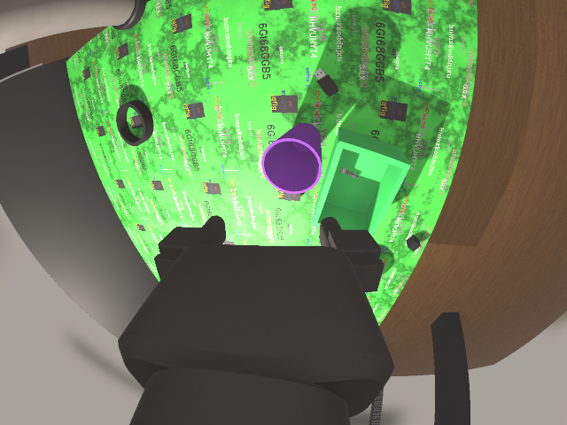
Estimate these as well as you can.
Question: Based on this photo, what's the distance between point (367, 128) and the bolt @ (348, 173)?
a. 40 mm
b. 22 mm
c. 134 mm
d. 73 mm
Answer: d

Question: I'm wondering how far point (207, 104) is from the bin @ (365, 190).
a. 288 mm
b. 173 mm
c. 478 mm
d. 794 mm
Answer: a

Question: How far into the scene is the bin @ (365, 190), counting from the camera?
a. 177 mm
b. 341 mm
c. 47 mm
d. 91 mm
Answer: b

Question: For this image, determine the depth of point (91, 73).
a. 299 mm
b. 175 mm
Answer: a

